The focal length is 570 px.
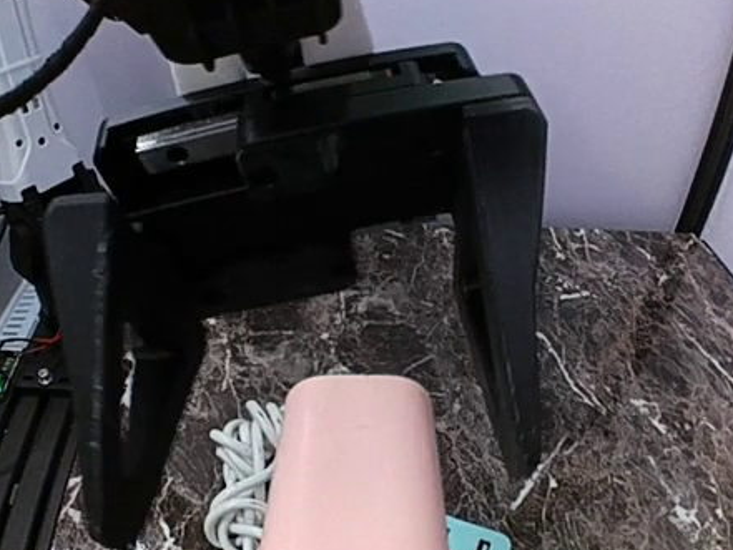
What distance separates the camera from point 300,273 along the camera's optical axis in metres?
0.167

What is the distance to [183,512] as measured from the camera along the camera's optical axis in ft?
1.151

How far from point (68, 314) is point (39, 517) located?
1.040 ft

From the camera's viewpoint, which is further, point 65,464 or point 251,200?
point 65,464

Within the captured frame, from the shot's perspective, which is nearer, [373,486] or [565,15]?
[373,486]

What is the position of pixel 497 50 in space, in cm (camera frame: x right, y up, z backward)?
(14.7, 25.1, -59.4)

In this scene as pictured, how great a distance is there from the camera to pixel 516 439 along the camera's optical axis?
114mm

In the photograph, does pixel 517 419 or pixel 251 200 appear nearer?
pixel 517 419

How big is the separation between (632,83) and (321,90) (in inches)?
24.89

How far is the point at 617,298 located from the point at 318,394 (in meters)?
0.554

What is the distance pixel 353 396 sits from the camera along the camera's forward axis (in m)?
0.092

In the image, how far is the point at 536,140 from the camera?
0.118 metres

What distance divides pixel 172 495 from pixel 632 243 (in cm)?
59.3

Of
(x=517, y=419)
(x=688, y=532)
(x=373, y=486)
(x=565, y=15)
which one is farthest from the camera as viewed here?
(x=565, y=15)

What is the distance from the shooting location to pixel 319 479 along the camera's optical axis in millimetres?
77

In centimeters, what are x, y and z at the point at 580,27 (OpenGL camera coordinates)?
(24.5, 28.4, -58.0)

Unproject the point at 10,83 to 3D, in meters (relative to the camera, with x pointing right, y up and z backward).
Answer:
(-0.256, 0.141, -0.343)

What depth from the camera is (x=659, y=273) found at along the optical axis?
0.615m

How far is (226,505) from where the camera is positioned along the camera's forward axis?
0.319m

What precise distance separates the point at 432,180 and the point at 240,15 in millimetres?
73

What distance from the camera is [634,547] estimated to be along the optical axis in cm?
34.4

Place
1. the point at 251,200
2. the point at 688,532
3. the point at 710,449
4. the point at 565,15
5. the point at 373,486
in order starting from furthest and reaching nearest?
the point at 565,15
the point at 710,449
the point at 688,532
the point at 251,200
the point at 373,486

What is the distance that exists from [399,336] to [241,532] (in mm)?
239
